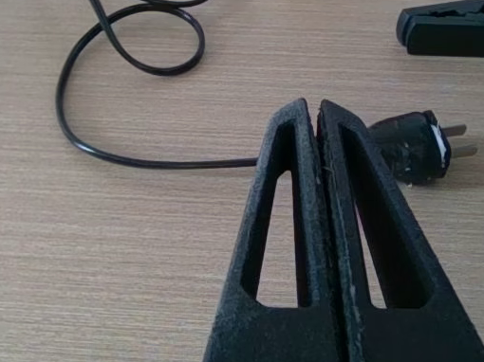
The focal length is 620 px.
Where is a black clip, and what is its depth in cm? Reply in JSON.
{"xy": [452, 28], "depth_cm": 33.6}
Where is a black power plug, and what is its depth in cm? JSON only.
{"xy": [409, 135], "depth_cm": 26.7}
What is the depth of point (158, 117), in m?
0.308
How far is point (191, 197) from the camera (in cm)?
27.0
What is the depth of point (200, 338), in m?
0.225
